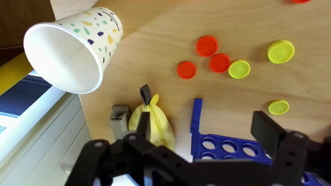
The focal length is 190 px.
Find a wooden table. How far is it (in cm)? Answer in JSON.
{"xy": [160, 28], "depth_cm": 28.3}
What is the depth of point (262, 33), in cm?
26.3
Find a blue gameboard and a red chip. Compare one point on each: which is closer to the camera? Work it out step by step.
Blue gameboard: pixel (239, 148), depth ≈ 33.2 cm
Red chip: pixel (219, 62), depth ≈ 29.8 cm
Compare the depths: 29.8 < 33.2
Answer: red chip
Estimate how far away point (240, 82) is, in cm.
32.1
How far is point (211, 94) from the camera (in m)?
0.349
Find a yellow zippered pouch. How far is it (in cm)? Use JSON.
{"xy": [160, 126], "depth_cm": 38.3}
